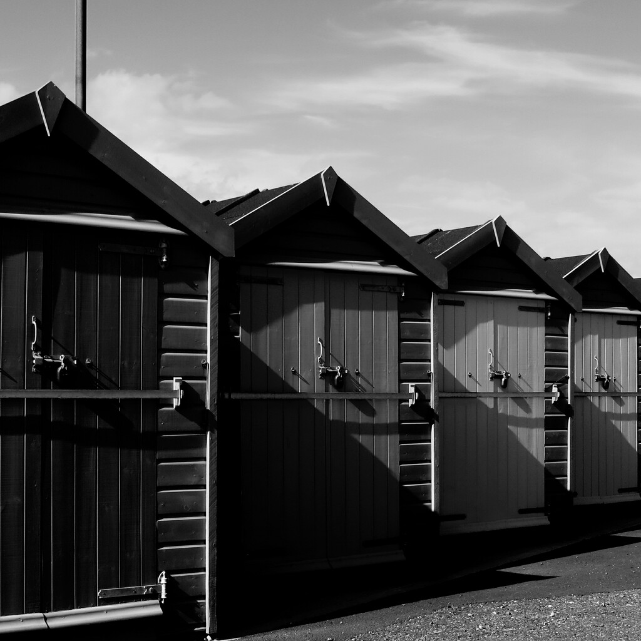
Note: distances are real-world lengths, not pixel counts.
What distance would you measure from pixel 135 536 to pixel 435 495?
387 centimetres

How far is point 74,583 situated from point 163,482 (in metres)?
1.06

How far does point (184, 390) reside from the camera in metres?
7.78

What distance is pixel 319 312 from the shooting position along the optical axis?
31.6ft

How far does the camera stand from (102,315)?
753cm

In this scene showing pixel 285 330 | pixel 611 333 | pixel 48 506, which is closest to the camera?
pixel 48 506

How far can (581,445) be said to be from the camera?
1358 centimetres

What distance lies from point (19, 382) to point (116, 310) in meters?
0.96

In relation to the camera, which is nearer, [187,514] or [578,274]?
[187,514]

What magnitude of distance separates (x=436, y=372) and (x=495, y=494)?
2.32m

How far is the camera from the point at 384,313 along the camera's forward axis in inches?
395

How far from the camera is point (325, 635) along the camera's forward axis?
799cm

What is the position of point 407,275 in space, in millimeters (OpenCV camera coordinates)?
(968, -503, 10195)

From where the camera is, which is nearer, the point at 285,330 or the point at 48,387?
the point at 48,387

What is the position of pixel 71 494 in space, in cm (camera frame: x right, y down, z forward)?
(-199, 139, 733)

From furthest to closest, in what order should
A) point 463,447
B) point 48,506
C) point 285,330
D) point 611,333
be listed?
point 611,333 > point 463,447 > point 285,330 > point 48,506

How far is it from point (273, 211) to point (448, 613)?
4256mm

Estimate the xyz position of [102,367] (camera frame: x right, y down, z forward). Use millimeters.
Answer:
(-1780, 386, 7508)

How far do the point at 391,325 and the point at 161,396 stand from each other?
3.23m

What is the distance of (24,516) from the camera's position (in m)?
7.15

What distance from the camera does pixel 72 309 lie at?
741 centimetres

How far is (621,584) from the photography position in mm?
9836
